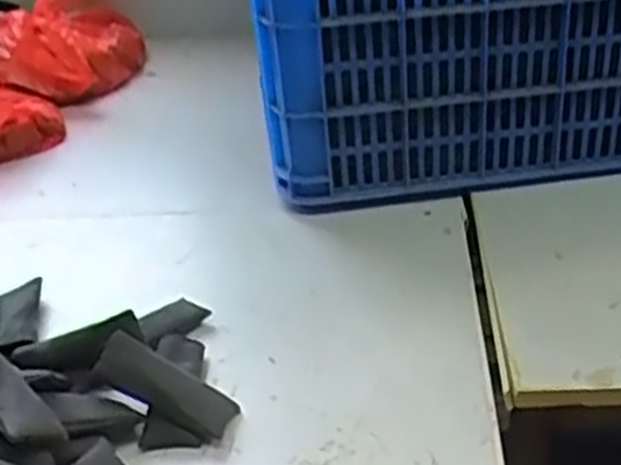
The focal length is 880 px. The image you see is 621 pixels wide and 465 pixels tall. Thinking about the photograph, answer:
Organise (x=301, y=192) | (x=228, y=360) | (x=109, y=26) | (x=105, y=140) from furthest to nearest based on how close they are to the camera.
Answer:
(x=109, y=26) > (x=105, y=140) > (x=301, y=192) > (x=228, y=360)

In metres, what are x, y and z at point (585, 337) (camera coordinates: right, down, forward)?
(0.217, 0.083, 0.676)

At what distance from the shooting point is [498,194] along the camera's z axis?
34.96 inches

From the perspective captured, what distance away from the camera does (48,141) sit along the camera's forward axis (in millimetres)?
1094

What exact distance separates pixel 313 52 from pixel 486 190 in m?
0.229

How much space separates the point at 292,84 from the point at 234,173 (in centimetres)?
17.5

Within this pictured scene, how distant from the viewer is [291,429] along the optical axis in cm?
64.1

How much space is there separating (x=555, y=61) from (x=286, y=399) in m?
0.414

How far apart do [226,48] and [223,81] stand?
0.419 ft

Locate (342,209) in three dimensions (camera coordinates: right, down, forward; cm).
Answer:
(3.3, -2.3, 89.3)

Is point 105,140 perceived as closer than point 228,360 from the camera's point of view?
No

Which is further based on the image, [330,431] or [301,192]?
[301,192]

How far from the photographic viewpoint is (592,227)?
829 millimetres

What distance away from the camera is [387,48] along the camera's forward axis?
0.814 m

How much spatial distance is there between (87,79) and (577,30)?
2.135ft

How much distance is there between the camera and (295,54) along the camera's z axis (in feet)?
2.666

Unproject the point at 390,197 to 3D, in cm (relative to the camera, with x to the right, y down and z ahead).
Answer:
(8.2, -3.6, 89.5)

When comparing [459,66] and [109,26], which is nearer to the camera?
[459,66]

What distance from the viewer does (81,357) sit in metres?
0.667

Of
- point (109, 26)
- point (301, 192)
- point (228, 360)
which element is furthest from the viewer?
point (109, 26)

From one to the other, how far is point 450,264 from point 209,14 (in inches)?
26.06

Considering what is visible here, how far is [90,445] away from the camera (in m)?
0.617

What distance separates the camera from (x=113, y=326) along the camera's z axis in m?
0.664
